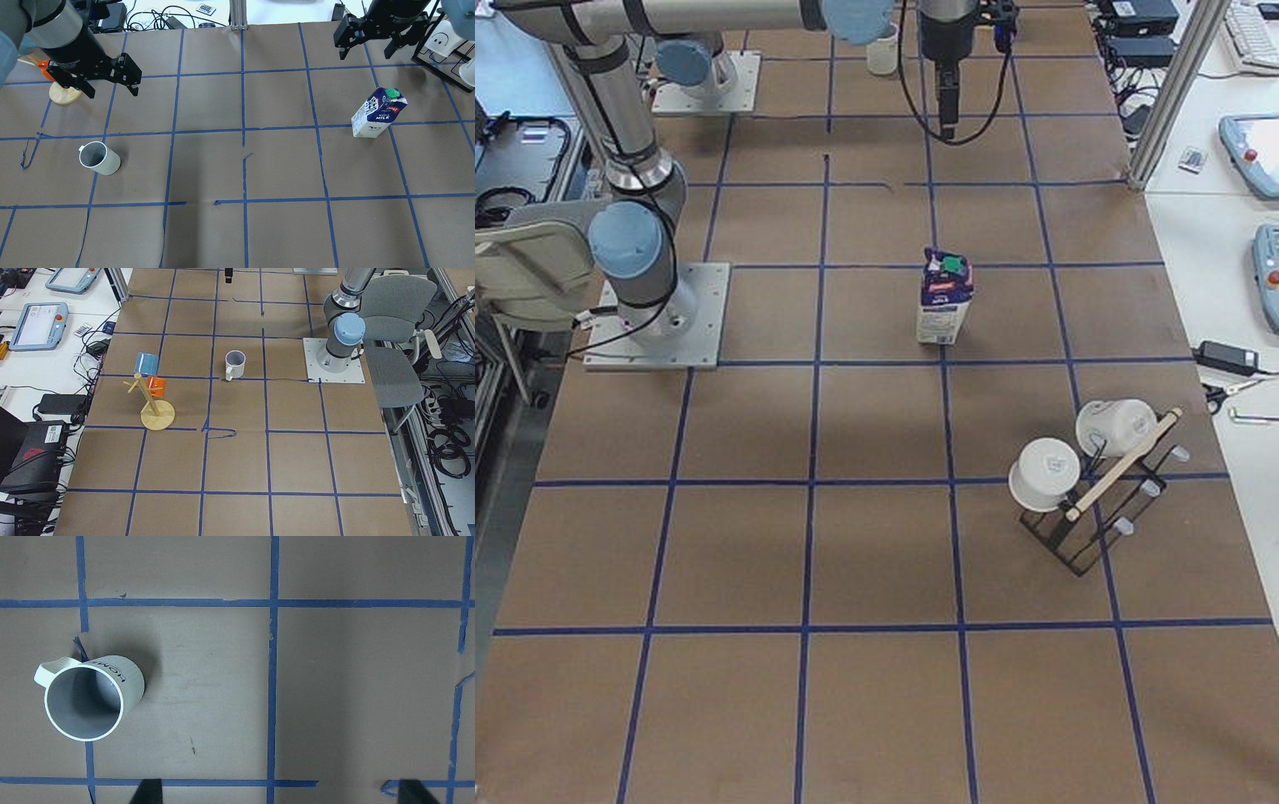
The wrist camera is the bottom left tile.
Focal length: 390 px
Is the cup seen at x=87, y=700 right of the gripper or left of it? Reply in plain English.
That's left.
In this picture, how far from the camera is the cup seen at x=87, y=700? (Unit: m) Reply in plain English.
Looks like 0.483 meters.
